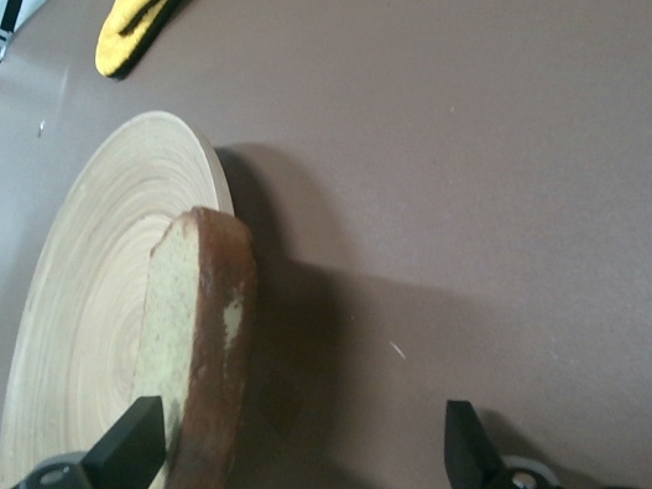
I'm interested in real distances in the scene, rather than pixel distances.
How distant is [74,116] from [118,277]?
34.4 centimetres

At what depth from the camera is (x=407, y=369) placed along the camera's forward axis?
18.0 centimetres

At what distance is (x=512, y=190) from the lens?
6.51 inches

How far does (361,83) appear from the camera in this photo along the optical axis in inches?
9.16

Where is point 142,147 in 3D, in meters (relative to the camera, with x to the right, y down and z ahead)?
(-0.119, -0.063, 0.313)

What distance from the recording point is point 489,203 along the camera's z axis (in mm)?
170

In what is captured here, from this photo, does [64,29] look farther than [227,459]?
Yes

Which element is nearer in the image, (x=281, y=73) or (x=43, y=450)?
(x=281, y=73)

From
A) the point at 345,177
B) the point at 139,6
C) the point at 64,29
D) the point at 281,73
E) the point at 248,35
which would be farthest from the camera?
the point at 64,29

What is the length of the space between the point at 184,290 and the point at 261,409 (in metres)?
0.096

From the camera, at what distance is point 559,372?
0.142m

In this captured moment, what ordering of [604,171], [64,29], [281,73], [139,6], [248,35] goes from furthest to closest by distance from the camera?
[64,29]
[139,6]
[248,35]
[281,73]
[604,171]

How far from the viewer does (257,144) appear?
28.6 cm

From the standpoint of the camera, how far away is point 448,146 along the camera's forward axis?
189mm

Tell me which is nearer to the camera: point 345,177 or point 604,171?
point 604,171

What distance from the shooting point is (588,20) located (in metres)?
0.158

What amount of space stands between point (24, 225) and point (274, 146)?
21.10 inches

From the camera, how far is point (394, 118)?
213 millimetres

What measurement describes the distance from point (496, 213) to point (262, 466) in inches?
6.14

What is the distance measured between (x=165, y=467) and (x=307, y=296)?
9.9 centimetres

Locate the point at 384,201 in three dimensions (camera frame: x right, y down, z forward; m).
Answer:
(0.025, -0.019, 0.207)

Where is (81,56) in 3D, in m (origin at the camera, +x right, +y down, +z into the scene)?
(-0.322, -0.247, 0.633)

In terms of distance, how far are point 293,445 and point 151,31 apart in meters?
0.396
